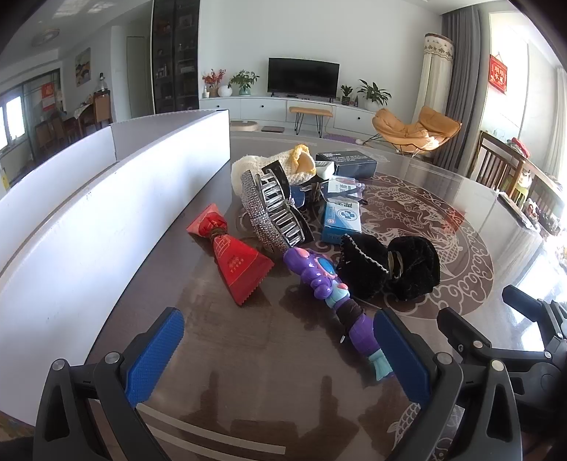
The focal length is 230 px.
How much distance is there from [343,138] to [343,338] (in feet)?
8.813

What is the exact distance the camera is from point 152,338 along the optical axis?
7.1 centimetres

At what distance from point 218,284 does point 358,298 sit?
12.7cm

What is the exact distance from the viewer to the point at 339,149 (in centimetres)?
52.9

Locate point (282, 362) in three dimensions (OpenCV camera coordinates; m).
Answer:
(0.000, 0.093, 0.141)

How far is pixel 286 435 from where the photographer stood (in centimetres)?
9.8

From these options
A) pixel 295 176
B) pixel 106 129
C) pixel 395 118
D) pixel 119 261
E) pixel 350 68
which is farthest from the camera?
pixel 350 68

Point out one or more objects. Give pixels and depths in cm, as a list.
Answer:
- black pouch (389, 269): 17.6 cm
- wand (332, 297): 16.1 cm

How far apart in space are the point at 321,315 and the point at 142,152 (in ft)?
0.713

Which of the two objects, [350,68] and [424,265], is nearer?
[424,265]

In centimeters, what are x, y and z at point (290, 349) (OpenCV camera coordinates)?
(0.6, 8.7, 14.9)

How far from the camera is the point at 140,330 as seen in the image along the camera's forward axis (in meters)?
0.145

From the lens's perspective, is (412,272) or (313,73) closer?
(412,272)

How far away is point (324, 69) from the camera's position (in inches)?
90.08

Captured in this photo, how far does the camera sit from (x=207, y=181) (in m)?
0.338

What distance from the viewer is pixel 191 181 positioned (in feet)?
0.933

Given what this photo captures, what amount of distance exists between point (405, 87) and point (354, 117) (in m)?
0.892

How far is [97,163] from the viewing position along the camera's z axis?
1.191ft
